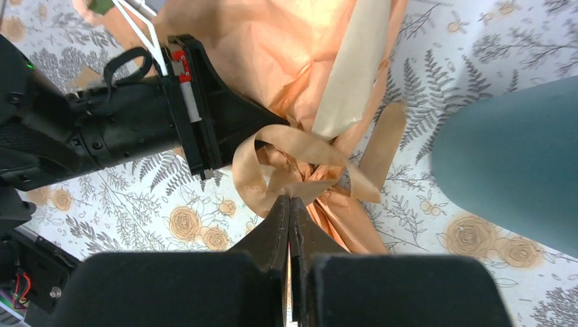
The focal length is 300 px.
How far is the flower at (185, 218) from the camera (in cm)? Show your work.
True size ~ 3.9 cm
Edge pixels: (185, 206), (185, 240)
Size in pixels = 240 - 206 = 34 px
Depth = focal length * true size / size in pixels = 300 * 3.9 / 34 = 34.4 cm
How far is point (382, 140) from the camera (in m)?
0.273
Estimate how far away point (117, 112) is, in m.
0.194
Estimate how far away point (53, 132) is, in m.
0.155
